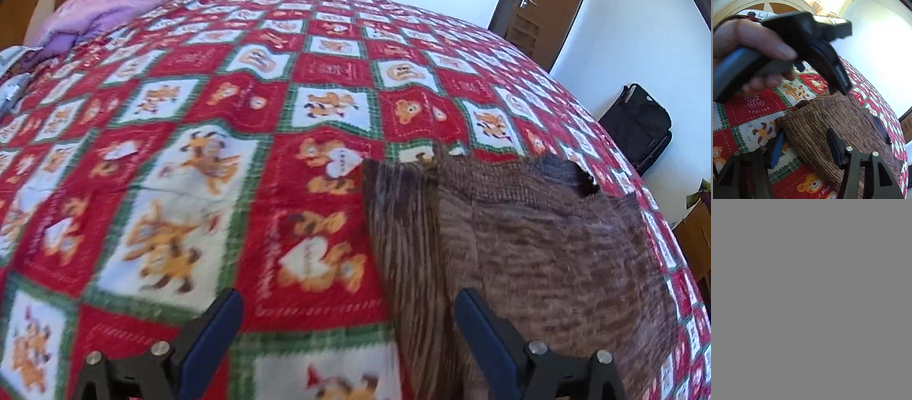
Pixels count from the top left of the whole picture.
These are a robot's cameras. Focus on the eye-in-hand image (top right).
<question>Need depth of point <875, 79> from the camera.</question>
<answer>Seen from the camera, point <875, 79> lies at a depth of 174.4 cm.</answer>
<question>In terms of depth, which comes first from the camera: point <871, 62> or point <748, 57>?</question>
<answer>When point <871, 62> and point <748, 57> are compared by distance to the camera, the closer is point <748, 57>.</answer>
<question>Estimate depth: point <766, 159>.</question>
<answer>The range from the camera to point <766, 159> is 5.7 cm.</answer>
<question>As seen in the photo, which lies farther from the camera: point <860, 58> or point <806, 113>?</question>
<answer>Comparing point <806, 113> and point <860, 58>, the more distant object is point <860, 58>.</answer>
